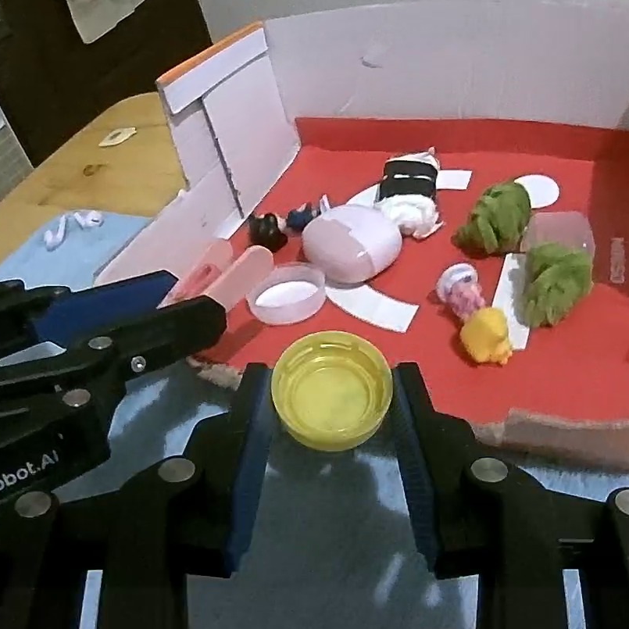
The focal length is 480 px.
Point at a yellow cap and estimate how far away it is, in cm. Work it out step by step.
Location: (330, 382)
Endpoints: (331, 331), (331, 451)
Size in the image = 451 - 331 = 120 px
True size ~ 3.1 cm
Distance from the camera = focal length * true size / size in the image = 480 * 3.1 / 120 = 12.4 cm
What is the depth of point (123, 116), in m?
0.599
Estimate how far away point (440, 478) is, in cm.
7.7
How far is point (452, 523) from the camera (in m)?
0.068
